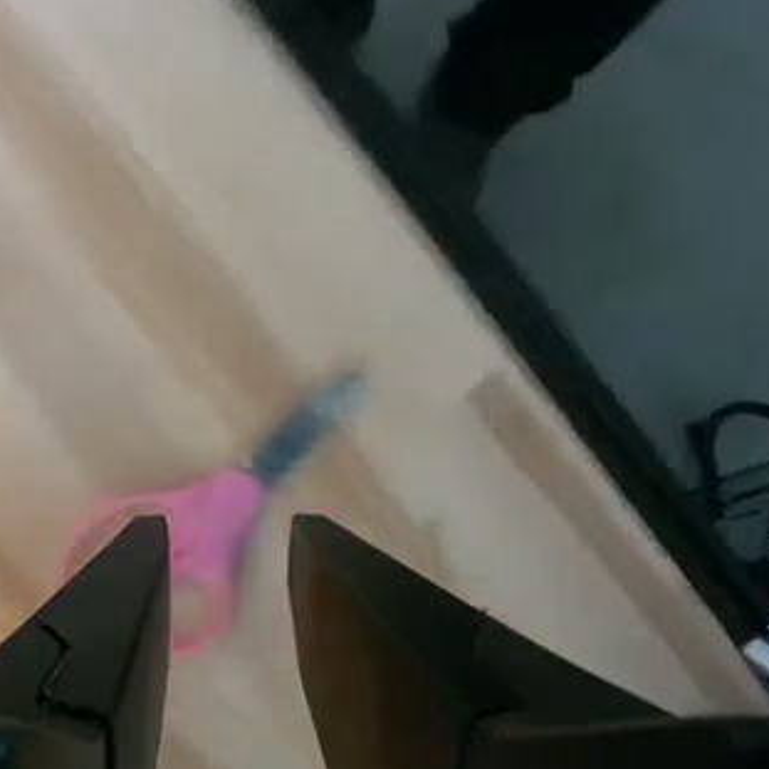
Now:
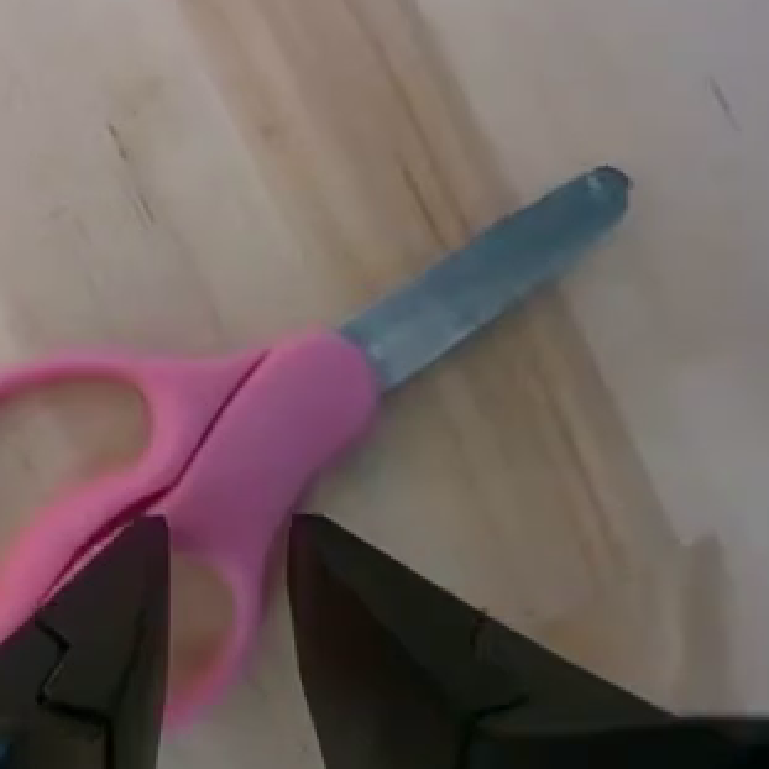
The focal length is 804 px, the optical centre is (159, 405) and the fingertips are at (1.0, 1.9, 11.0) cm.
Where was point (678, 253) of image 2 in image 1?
[395, 395]
